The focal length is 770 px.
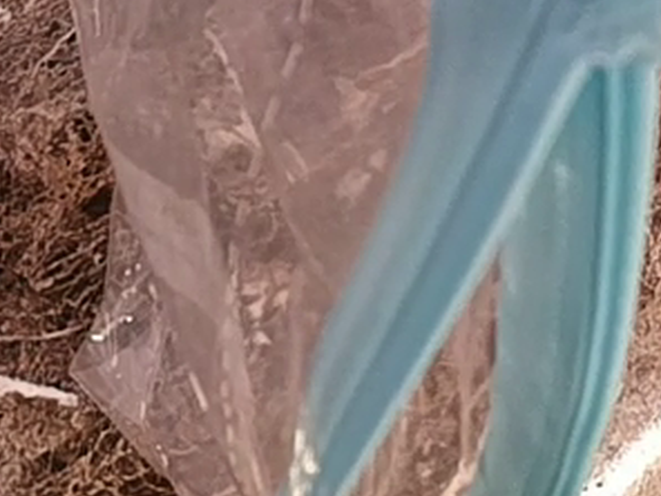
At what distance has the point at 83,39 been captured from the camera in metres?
0.27

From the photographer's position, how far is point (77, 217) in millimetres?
259

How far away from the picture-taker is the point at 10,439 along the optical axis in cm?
24.2

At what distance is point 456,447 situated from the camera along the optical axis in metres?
0.19
